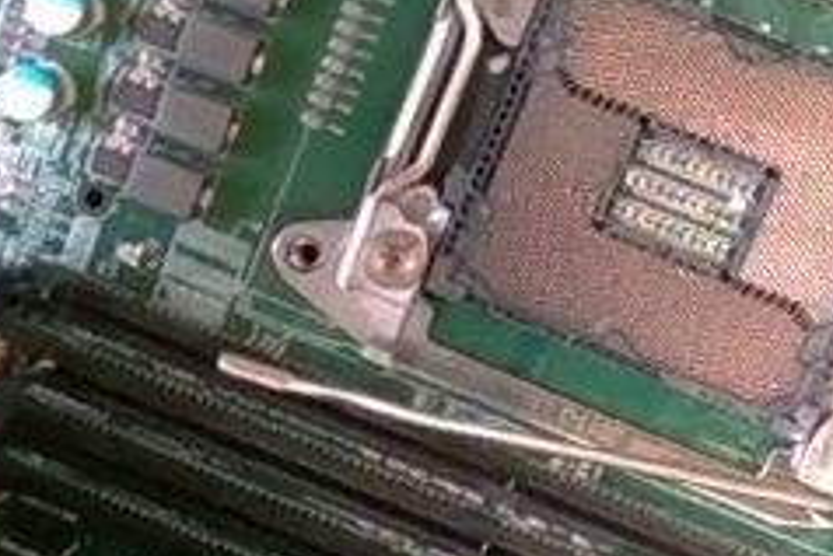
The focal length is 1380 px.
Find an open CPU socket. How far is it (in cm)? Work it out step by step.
Pixel: (680, 187)
Endpoints: (619, 357), (738, 33)
Size in pixels = sqrt((738 - 619)**2 + (357 - 33)**2) = 345 px
Real size ~ 4.8 cm
Distance = focal length * real size / size in pixels = 1380 * 4.8 / 345 = 19.2 cm
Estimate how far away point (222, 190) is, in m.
0.20
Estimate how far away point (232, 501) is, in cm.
20.4
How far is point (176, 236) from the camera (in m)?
0.20
